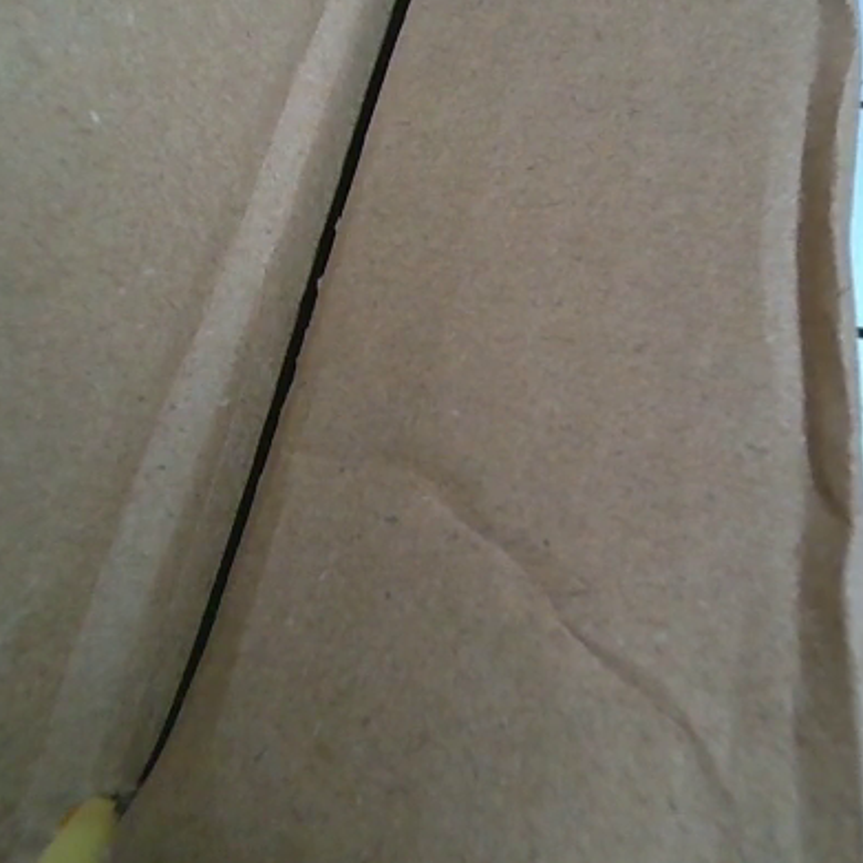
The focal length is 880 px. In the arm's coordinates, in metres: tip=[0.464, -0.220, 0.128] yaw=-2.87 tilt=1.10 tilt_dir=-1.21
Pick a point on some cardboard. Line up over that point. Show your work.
Cardboard: pixel (555, 409)
Where the gripper would land: (518, 707)
Gap right in the picture ≈ 0.010 m
Gap up in the picture ≈ 0.010 m
Picture right, in the arm's axes = (cos(yaw), sin(yaw)) = (cos(-2.87), sin(-2.87)) = (-0.963, -0.268)
Picture up, in the arm's axes = (-sin(yaw), cos(yaw)) = (0.268, -0.963)
Move = gap right * picture right + gap up * picture up = 0.010 * (-0.963, -0.268) + 0.010 * (0.268, -0.963) = (-0.007, -0.012) m
Goal = tip + move = (0.464, -0.220) + (-0.007, -0.012) = (0.457, -0.232) m
Distance to move = sqrt((-0.007)^2 + (-0.012)^2) = 0.014 m
Already lined up (within 0.02 m)? 0.014 < 0.02, so yes
